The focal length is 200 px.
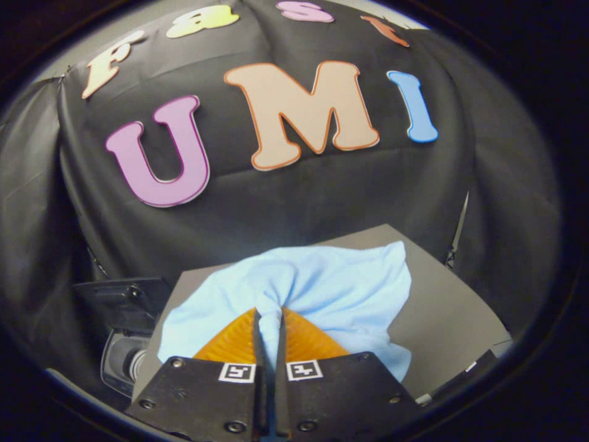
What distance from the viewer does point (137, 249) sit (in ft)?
1.593

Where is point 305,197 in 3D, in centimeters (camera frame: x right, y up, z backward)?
(2.7, 6.6, -48.5)

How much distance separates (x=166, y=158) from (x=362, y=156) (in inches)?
18.79

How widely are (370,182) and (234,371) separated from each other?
1.707 ft

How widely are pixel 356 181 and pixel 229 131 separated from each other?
1.082 feet

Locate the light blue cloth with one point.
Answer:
[298, 288]

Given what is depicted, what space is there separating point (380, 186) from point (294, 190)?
0.231 metres

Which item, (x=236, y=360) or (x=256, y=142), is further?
(x=256, y=142)

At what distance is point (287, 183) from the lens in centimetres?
46.5

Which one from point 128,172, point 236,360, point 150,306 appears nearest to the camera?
point 236,360

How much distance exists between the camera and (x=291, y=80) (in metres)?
0.342

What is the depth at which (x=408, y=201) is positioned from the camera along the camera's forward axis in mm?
529

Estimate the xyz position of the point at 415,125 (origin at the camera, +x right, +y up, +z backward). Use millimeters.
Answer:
(349, 307, -427)

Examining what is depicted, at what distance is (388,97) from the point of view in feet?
1.260

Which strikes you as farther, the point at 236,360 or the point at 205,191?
the point at 205,191

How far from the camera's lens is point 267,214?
49.3 centimetres

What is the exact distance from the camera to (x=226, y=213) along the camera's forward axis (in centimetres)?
47.9

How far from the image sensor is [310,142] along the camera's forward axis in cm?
42.0
